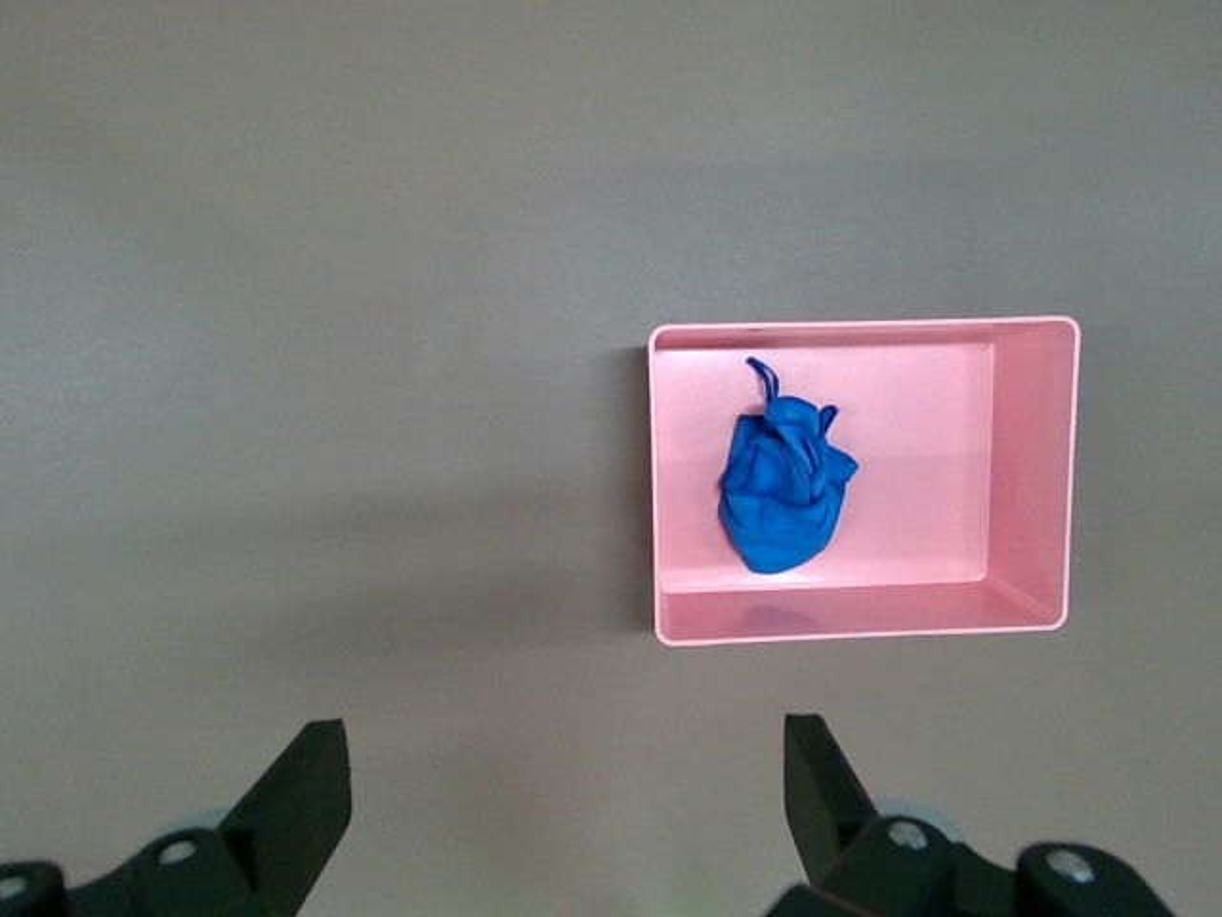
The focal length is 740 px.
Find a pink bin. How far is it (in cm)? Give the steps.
Pixel: (957, 409)
Edges: (654, 485), (1072, 476)
Span in the image = √((1072 - 654)² + (485 - 476)²) = 418 px
True span ≈ 32.6 cm
Depth = focal length · true span / span in the image = 740 · 32.6 / 418 = 57.7 cm
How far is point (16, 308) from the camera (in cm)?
61.5
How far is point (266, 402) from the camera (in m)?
0.629
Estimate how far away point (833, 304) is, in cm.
62.9
